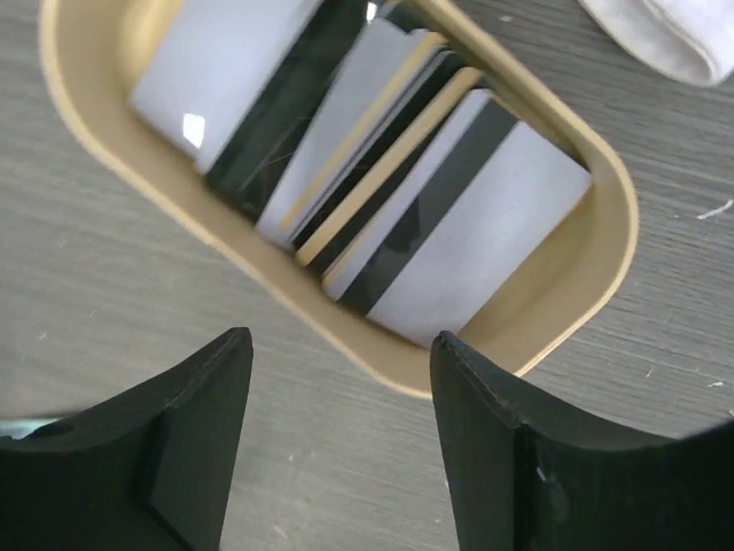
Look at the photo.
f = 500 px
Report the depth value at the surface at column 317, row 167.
approx. 174 millimeters
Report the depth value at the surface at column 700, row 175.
approx. 180 millimeters
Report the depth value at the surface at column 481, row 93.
approx. 155 millimeters
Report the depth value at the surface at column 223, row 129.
approx. 175 millimeters
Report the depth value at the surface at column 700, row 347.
approx. 200 millimeters
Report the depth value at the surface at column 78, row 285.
approx. 224 millimeters
